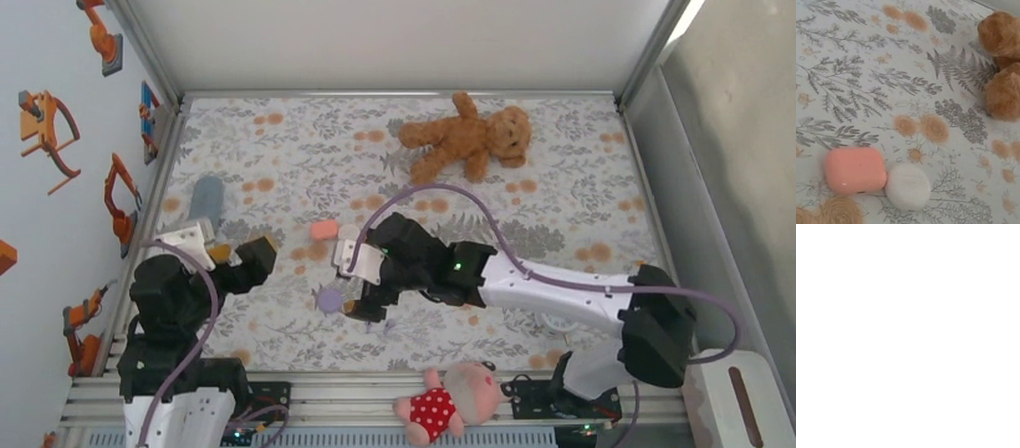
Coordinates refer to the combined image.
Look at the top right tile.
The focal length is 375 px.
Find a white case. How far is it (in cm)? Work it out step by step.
Pixel: (907, 186)
Edge pixels: (908, 162), (908, 210)
Size in the image = 210 − 162 = 48 px
Physical size ≈ 4.8 cm
Depth = focal length × physical size / size in the image = 375 × 4.8 / 48 = 37.5 cm
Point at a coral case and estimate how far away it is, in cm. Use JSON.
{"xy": [855, 169], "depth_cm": 34.7}
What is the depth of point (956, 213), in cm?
40.4
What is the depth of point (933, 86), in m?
0.51
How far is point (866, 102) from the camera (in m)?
0.43
